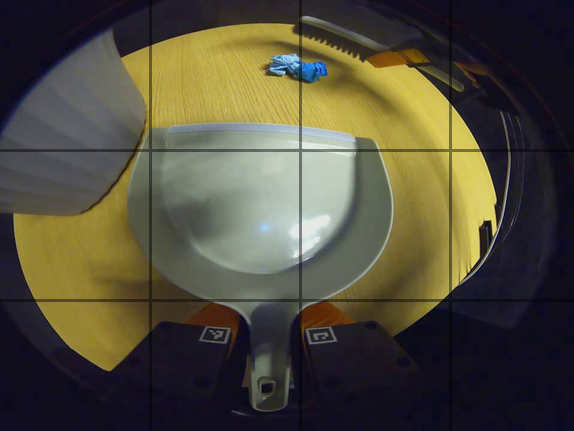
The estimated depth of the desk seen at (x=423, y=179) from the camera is 0.219 meters.
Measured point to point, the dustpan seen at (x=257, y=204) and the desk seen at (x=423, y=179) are 0.234 meters apart.
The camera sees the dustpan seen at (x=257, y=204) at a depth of 0.159 meters.
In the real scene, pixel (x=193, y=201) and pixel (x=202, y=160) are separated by 0.043 meters, point to point.
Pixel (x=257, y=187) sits 0.160 meters from the camera.
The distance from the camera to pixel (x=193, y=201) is 0.147 meters.
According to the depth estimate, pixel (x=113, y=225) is 0.140 meters from the camera.
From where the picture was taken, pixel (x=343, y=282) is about 0.124 meters away.
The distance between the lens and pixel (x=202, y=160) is 0.152 meters.
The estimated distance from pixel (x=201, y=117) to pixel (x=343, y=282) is 0.228 meters.
